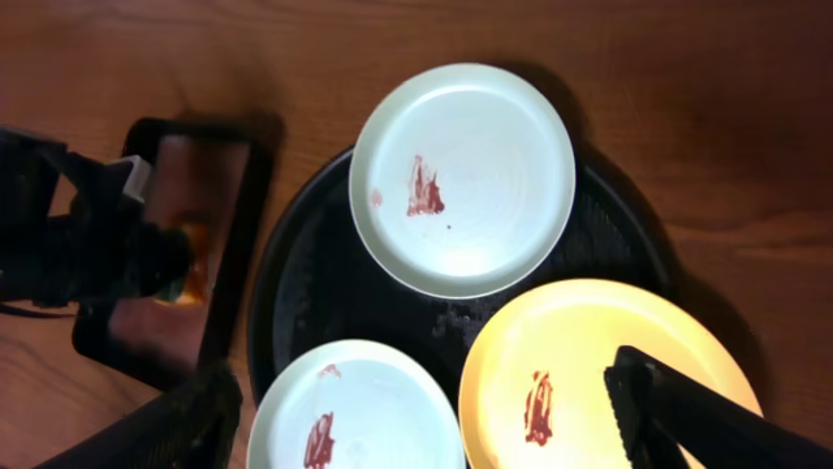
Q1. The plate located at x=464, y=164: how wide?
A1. The real-world width of the plate located at x=464, y=164 is close to 18.6 cm.

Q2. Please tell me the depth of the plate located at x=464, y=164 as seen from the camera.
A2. The estimated depth of the plate located at x=464, y=164 from the camera is 35.1 cm.

